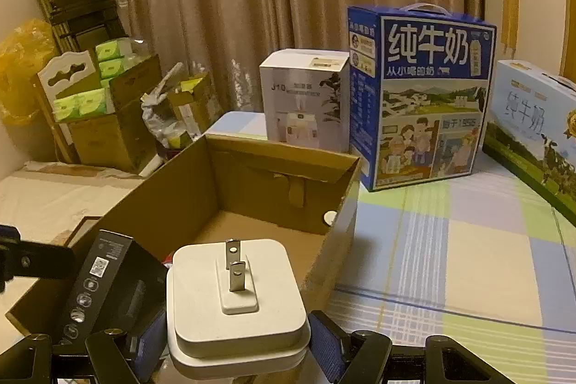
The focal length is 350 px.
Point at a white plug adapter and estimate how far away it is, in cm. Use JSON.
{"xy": [237, 317], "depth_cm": 12.3}
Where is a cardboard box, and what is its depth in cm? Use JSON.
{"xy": [224, 188], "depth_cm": 49.7}
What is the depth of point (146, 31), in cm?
165.4
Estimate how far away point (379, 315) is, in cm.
35.5
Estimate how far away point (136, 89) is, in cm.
121.8
